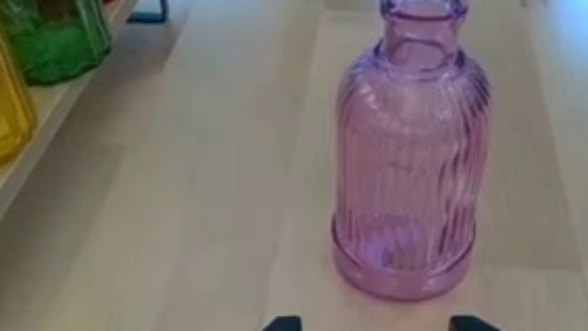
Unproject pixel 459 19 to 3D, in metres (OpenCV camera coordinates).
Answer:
(0.058, -0.050, 0.239)

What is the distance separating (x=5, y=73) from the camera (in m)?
0.295

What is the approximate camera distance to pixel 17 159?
30.7cm

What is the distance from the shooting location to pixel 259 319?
291 mm

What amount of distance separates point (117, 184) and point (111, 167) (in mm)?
15

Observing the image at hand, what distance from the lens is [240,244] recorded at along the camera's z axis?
32.4cm

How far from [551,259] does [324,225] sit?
10.8 cm

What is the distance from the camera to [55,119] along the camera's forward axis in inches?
13.25

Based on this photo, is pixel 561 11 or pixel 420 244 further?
pixel 561 11

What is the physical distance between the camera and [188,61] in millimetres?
443

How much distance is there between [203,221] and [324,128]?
0.095 meters

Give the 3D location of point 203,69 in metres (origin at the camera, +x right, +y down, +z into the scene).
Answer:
(-0.057, -0.060, 0.436)

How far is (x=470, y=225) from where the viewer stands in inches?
11.16

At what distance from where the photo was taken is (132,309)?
0.976ft

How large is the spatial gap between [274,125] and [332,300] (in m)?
0.129

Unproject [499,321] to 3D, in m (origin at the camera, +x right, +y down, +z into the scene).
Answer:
(0.088, 0.067, 0.284)

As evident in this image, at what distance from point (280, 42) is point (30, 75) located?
16.9 centimetres

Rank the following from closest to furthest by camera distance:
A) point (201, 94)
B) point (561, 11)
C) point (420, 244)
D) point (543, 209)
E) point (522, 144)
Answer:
point (420, 244), point (543, 209), point (522, 144), point (201, 94), point (561, 11)

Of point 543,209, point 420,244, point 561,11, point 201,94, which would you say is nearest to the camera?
point 420,244

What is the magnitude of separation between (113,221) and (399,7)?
18.1 cm

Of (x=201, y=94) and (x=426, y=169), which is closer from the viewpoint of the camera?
(x=426, y=169)

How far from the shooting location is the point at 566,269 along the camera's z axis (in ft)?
0.995

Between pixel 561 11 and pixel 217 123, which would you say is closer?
pixel 217 123
